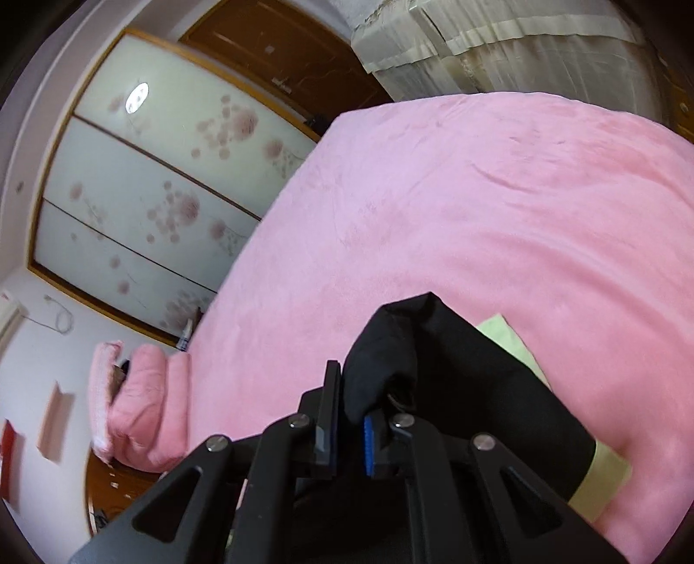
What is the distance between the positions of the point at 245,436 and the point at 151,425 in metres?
0.757

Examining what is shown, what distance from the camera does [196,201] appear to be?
156.8cm

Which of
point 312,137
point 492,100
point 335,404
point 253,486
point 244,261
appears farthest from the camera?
point 312,137

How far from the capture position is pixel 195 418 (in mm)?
898

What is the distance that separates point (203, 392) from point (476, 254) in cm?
106.5

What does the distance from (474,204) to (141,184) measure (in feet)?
6.572

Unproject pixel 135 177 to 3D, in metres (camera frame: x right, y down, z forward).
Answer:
(-1.461, -0.836, 1.266)

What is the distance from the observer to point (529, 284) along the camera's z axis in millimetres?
238

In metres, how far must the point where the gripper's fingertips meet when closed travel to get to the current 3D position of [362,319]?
0.284

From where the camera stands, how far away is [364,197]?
571 millimetres

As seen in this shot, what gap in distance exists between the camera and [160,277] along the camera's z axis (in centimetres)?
175.2

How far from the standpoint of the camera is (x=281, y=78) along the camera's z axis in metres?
1.713

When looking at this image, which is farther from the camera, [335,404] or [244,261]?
[244,261]

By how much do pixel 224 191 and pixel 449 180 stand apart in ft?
5.532

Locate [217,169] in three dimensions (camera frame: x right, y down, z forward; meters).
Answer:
(-0.883, -0.872, 1.511)

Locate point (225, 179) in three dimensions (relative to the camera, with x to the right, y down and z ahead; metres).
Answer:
(-0.838, -0.816, 1.569)

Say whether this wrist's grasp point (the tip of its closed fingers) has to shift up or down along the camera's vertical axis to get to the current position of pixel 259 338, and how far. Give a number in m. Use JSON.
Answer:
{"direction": "down", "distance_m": 0.070}

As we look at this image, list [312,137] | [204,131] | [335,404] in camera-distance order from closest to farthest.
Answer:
1. [335,404]
2. [204,131]
3. [312,137]

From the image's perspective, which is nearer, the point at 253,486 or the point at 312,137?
the point at 253,486

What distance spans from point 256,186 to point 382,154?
1372 millimetres

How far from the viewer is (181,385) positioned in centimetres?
111.4

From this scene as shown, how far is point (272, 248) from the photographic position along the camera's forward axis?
2.942 ft

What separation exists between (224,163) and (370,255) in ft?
5.233

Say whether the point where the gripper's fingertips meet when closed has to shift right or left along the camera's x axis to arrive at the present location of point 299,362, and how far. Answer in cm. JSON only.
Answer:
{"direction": "left", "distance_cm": 9.1}

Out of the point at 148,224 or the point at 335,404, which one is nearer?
the point at 335,404

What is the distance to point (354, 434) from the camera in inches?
3.43

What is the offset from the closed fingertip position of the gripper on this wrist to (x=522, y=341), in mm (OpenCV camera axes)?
(170, 6, 90)
